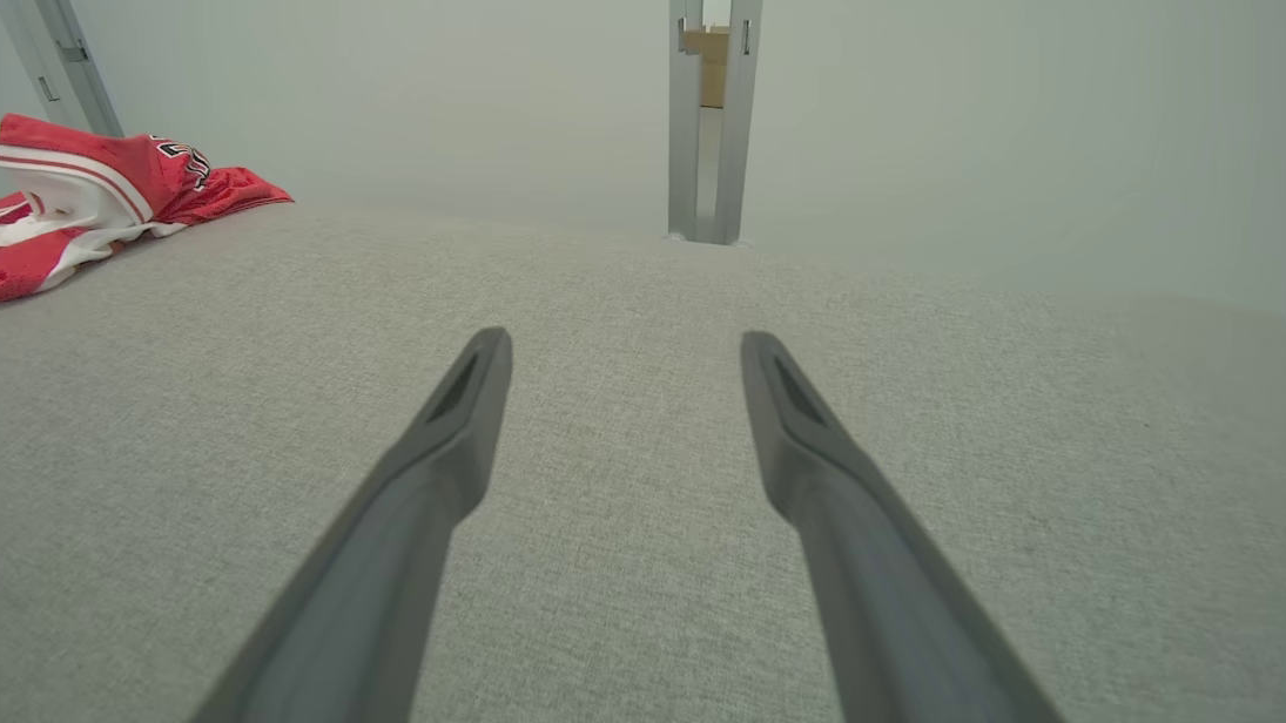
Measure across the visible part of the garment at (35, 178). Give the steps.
True span ≈ 12.9 cm
Edges: (12, 114), (71, 275)
Span in pixels = √((71 − 12)² + (275 − 114)²) = 171 px
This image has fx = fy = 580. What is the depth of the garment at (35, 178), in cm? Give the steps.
Distance = focal length × true span / span in pixels = 580 × 12.9 / 171 = 43.8 cm
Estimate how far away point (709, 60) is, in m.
0.669
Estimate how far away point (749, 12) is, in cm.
62.4
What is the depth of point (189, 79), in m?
0.895
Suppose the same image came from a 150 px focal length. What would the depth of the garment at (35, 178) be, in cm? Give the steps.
Distance = focal length × true span / span in pixels = 150 × 12.9 / 171 = 11.3 cm
